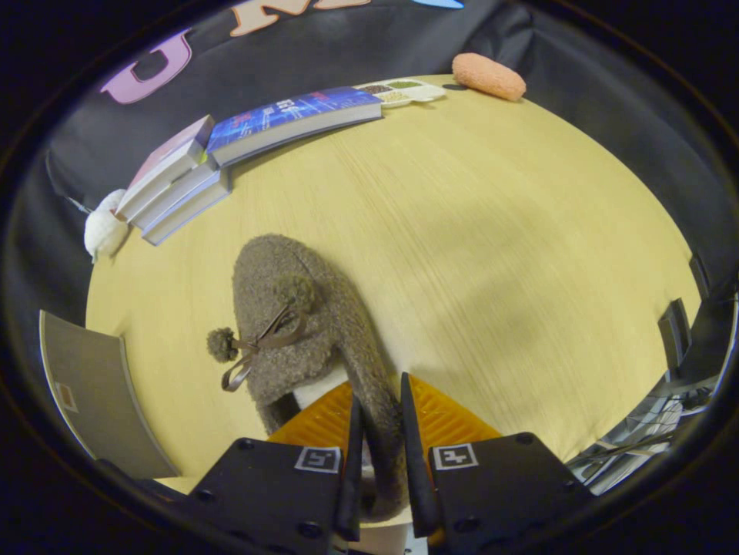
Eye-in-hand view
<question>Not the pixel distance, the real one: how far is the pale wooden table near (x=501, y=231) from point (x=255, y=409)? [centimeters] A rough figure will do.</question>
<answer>Around 30 cm, point to point.</answer>
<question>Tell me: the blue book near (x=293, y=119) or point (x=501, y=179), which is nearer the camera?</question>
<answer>Point (x=501, y=179) is nearer the lens.</answer>
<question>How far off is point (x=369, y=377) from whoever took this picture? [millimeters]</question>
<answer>Looks like 123 mm.</answer>
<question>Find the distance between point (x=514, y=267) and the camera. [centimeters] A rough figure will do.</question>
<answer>Point (x=514, y=267) sits about 19 cm away.</answer>
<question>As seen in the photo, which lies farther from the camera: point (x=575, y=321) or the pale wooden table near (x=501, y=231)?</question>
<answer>Looks like the pale wooden table near (x=501, y=231).</answer>
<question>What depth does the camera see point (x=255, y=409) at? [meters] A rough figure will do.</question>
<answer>About 0.19 m from the camera.</answer>
